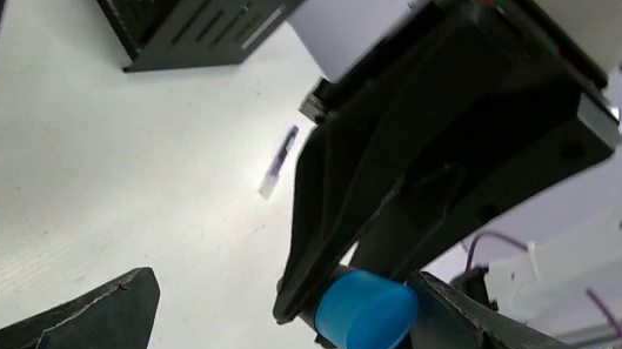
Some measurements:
Turn this photo 90° to the right: does the blue cap at pixel (366,313) end up above or below the blue pen at pixel (272,176)?
A. below B. above
A. below
Suppose the frame gets spun around a half turn. Would the blue pen at pixel (272,176) then be to the left or right of the blue cap at pixel (366,313)?
A. left B. right
B. right
